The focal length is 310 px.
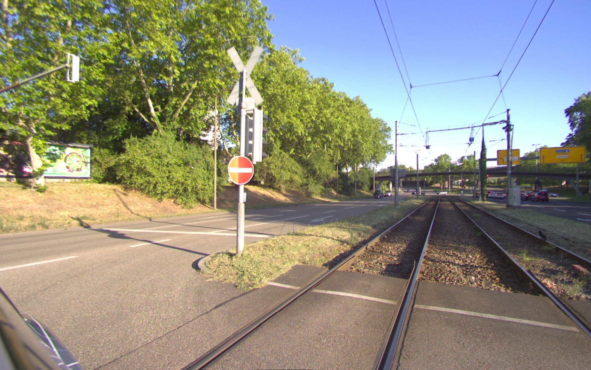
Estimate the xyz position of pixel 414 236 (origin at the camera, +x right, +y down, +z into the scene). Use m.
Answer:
(4.61, 1.88, 11.46)

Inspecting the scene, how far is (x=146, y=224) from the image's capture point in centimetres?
1619

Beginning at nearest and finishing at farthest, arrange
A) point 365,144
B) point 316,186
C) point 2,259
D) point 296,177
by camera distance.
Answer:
1. point 2,259
2. point 296,177
3. point 316,186
4. point 365,144

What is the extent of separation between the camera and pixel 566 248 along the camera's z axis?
8323mm

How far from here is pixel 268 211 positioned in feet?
85.2

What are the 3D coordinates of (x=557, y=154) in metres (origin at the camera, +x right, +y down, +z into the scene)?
(33.22, -3.51, 38.29)

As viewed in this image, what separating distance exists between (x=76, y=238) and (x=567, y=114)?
278 feet

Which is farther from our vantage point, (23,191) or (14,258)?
(23,191)

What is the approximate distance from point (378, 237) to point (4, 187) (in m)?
21.4

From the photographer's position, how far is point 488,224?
51.9 ft

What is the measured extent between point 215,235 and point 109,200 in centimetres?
1395

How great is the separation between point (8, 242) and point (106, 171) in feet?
62.5

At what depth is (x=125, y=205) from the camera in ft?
70.7

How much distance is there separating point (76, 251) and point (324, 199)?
45.8 m

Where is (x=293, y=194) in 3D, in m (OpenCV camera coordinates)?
(0.41, 1.52, 47.05)

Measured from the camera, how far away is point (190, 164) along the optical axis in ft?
85.6

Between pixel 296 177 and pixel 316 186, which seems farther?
pixel 316 186

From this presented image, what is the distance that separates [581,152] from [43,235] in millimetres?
51821

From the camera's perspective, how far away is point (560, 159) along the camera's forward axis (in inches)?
1501

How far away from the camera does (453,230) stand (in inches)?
508

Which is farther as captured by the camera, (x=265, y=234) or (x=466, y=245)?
(x=265, y=234)

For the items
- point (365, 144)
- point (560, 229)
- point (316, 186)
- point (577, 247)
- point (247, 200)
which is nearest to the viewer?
point (577, 247)

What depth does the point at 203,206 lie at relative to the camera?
26.7 m
